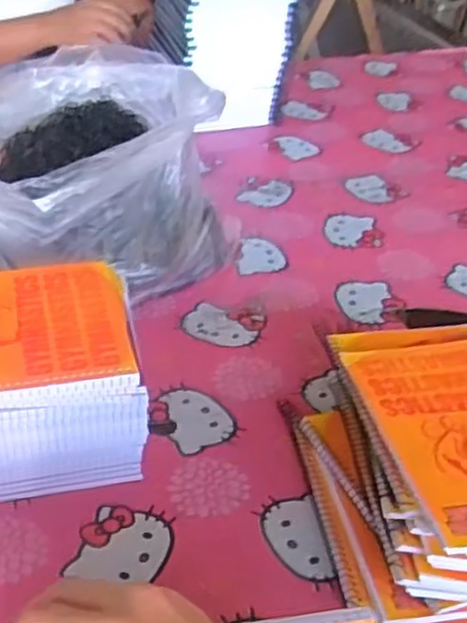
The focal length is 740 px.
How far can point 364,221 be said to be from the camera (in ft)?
3.282

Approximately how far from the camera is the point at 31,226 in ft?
2.137

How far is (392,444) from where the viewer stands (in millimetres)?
548

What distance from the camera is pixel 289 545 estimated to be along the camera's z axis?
1.892ft

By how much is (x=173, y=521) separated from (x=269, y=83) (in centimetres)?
80.2

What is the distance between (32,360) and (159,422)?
0.186 meters

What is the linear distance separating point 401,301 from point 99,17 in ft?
2.352

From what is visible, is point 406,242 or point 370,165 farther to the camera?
point 370,165

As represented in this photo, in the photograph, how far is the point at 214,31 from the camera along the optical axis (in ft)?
3.673

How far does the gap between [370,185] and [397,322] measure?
0.315m

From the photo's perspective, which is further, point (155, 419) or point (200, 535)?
point (155, 419)

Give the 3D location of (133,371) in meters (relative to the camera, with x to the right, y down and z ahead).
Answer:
(-0.071, 0.042, 0.516)

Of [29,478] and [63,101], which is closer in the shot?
[29,478]

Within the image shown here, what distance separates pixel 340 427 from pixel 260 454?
0.073 metres

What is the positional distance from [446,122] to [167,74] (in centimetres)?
64.1

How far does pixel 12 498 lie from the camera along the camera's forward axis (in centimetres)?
58.5

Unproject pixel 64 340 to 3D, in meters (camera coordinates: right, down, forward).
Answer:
(-0.125, 0.021, 0.538)

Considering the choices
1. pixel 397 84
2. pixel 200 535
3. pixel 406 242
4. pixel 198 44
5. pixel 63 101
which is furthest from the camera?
pixel 397 84

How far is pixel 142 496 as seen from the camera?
600 mm

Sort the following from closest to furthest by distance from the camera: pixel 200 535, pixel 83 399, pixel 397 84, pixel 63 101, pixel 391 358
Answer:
1. pixel 83 399
2. pixel 200 535
3. pixel 391 358
4. pixel 63 101
5. pixel 397 84

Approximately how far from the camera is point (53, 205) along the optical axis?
2.124 feet

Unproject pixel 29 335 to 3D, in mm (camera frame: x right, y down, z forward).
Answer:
(-151, 18, 539)

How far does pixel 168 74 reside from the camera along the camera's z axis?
82.2cm
